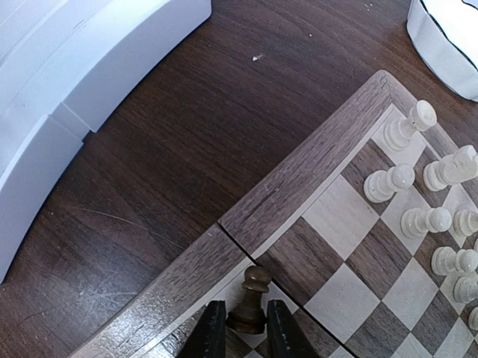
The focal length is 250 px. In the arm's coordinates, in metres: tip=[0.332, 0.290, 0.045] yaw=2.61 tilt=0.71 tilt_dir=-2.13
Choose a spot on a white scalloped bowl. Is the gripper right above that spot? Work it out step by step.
White scalloped bowl: at (441, 26)
Where the gripper would land: (246, 312)
Offset right in the picture: about 0.156 m
Offset up in the picture: about 0.175 m
Picture right, in the arm's axes = (cos(yaw), sin(yaw)) = (cos(2.61), sin(2.61)) = (-0.862, 0.507)
Picture up, in the arm's axes = (-sin(yaw), cos(yaw)) = (-0.507, -0.862)
Move = offset right * picture right + offset up * picture up = 0.156 * (-0.862, 0.507) + 0.175 * (-0.507, -0.862) = (-0.223, -0.072) m
Goal = tip + move = (0.332, 0.290) + (-0.223, -0.072) = (0.109, 0.218) m
Length of the move = sqrt((-0.223)^2 + (-0.072)^2) = 0.234 m
Lined up (within 0.02 m)? 0.234 >= 0.02, so no
